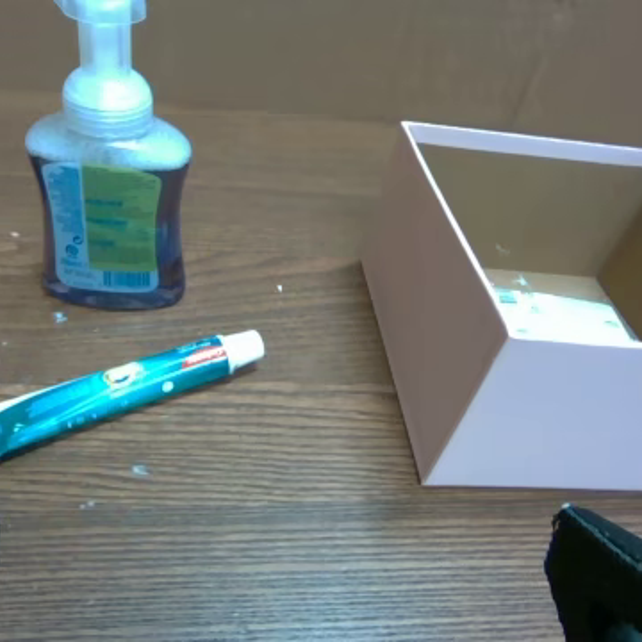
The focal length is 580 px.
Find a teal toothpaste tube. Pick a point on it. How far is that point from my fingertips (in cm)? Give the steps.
Where the fingertips would meet: pixel (263, 528), depth: about 9.5 cm
Teal toothpaste tube: pixel (24, 421), depth: about 26.5 cm
Ahead = object depth - fingertip depth = 26.5 - 9.5 = 17.0 cm
Right of the fingertips: about -11.1 cm
Down from the fingertips: about 1.2 cm
Total distance = sqrt(ahead^2 + right^2 + down^2) = sqrt(17.0^2 + (-11.1)^2 + 1.2^2) = 20.3 cm
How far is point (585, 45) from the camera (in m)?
0.58
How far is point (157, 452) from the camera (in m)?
0.28
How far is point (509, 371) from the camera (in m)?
0.22
